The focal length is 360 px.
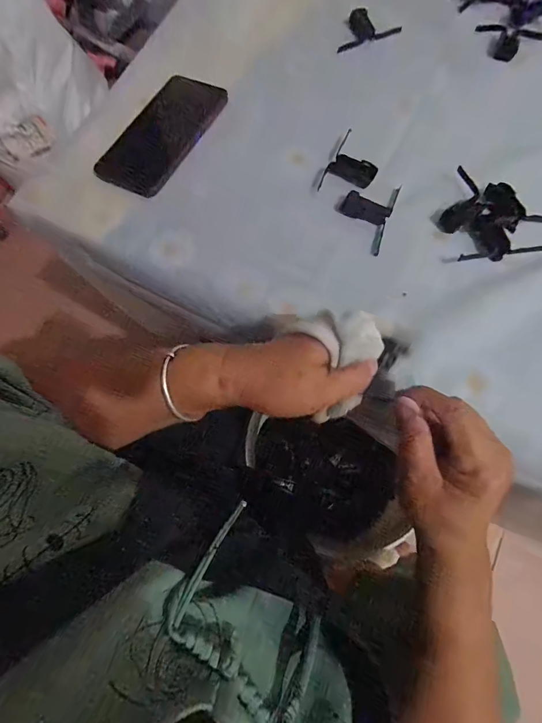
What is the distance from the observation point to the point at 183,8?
0.44m

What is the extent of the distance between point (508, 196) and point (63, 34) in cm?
98.7

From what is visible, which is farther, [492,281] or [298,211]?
[298,211]

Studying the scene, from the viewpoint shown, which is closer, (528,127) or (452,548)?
(452,548)

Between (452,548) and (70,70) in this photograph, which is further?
(70,70)

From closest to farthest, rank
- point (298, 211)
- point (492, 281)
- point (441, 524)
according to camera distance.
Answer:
point (441, 524) < point (492, 281) < point (298, 211)

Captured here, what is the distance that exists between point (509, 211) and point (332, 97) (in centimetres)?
23.3

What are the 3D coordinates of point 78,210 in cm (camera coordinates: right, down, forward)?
(-19.7, -15.4, 36.9)

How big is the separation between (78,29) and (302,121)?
4.006 feet

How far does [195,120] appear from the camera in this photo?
0.41 metres

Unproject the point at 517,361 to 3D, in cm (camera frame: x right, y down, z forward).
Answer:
(21.1, 0.0, 31.0)

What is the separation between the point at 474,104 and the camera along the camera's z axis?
402 mm

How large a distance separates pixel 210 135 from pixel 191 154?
36mm

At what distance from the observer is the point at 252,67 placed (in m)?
0.44

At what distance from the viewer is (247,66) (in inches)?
17.26

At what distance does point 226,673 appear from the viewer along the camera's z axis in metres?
0.19

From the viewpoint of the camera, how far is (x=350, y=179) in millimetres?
374

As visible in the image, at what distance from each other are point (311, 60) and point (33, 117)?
0.70 meters

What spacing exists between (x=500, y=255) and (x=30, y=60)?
96.1 cm

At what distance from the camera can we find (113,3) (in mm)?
1096

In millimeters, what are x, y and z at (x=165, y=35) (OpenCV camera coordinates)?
(-130, -400, 443)

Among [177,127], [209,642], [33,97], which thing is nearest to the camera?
[209,642]

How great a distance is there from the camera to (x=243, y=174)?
0.38 m
